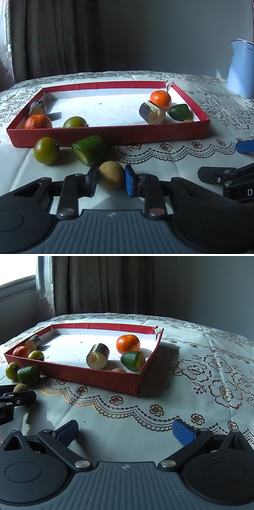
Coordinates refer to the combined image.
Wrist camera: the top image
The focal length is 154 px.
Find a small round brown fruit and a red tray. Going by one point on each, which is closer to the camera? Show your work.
Small round brown fruit: at (111, 175), depth ≈ 13.5 cm
Red tray: at (108, 136), depth ≈ 19.8 cm
Compare the depths: 13.5 < 19.8
Closer to the camera: small round brown fruit
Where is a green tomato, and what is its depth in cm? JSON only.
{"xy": [45, 150], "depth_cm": 16.8}
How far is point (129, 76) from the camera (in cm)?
51.0
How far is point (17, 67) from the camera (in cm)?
55.3
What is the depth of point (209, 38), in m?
0.841
